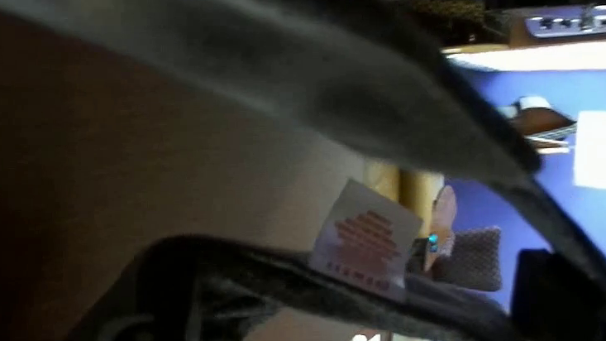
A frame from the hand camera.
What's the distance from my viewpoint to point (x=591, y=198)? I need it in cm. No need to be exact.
about 391 cm

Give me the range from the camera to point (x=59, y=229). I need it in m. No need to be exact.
about 0.17 m

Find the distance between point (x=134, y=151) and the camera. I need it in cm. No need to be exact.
about 20 cm

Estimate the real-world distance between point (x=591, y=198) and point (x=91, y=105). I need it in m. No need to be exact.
about 4.16 m

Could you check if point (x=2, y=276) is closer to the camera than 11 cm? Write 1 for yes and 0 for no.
0

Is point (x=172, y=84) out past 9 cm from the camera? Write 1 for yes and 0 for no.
1

